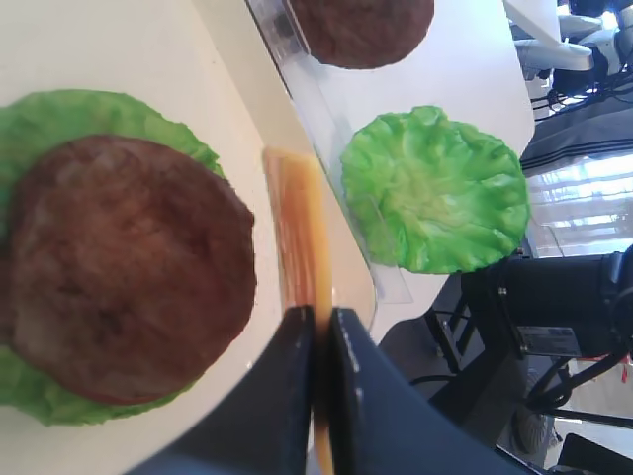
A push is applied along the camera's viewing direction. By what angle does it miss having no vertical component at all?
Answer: 42°
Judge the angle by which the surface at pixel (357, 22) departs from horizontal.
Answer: 85°
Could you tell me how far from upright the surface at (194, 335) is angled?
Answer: 83°
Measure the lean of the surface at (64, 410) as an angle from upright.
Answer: 68°
